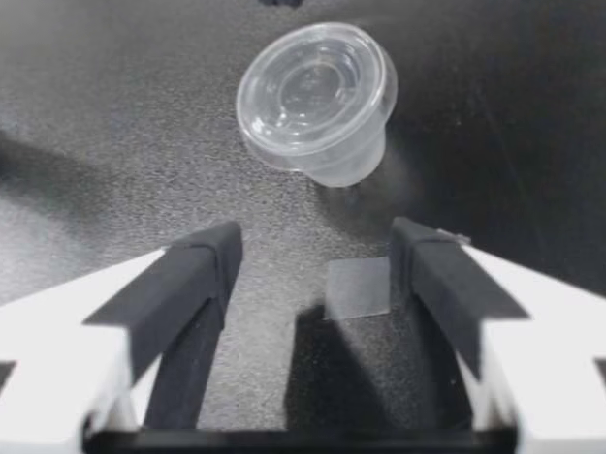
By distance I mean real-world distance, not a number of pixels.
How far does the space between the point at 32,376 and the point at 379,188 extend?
0.136 meters

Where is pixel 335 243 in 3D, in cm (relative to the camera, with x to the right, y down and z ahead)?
(1.0, 0.5, 18.2)

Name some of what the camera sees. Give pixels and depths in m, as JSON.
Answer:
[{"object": "tape square", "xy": [358, 287], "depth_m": 0.173}]

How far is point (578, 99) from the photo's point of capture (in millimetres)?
176

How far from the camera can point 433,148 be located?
185mm

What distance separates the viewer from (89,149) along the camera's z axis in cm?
23.9

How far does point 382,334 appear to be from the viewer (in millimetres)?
164

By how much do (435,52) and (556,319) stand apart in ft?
0.482

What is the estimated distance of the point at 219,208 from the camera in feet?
0.665

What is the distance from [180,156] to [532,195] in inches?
4.68

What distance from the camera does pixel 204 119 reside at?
0.224m

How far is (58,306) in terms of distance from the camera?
3.05 inches

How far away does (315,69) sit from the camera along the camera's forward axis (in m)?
0.162

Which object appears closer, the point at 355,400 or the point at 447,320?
the point at 447,320

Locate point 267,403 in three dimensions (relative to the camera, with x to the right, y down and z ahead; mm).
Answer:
(-10, 48, 166)

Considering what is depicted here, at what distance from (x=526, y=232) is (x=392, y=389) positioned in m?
0.054

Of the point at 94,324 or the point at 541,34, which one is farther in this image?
the point at 541,34

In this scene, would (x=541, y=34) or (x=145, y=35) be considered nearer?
(x=541, y=34)
